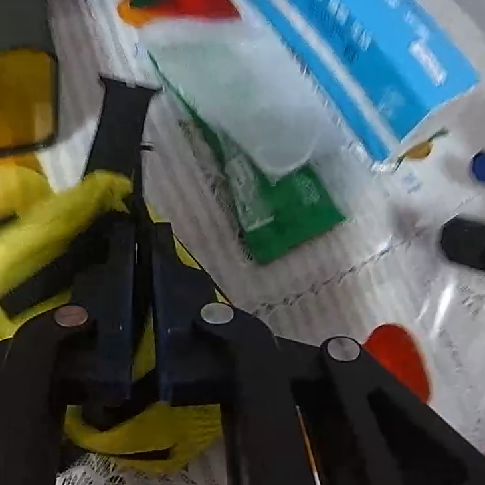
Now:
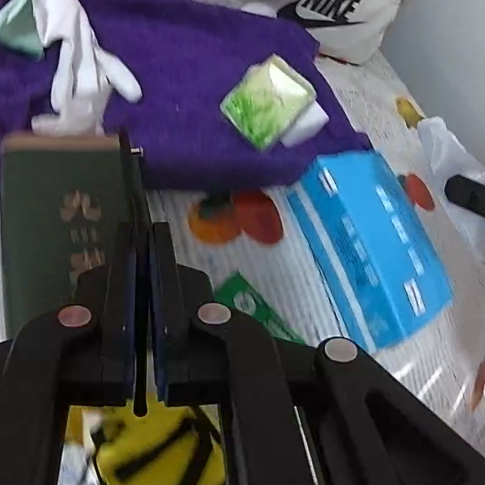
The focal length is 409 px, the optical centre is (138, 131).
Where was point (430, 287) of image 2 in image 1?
[445, 54]
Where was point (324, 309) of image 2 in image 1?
[314, 103]
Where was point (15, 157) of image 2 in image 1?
out of view
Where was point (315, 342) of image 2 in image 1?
[309, 140]
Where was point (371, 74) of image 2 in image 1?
out of view
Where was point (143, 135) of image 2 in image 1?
out of view
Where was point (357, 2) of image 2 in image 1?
out of view
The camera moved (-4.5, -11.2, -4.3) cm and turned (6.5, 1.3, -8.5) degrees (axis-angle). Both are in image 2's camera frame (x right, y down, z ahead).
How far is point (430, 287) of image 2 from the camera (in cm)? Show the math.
Match in image 1: (445, 54)
Lens distortion: too large to triangulate
Depth: about 23.2 cm
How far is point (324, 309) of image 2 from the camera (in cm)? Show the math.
Match in image 1: (314, 103)
Lens distortion: too large to triangulate
Depth: about 26.9 cm
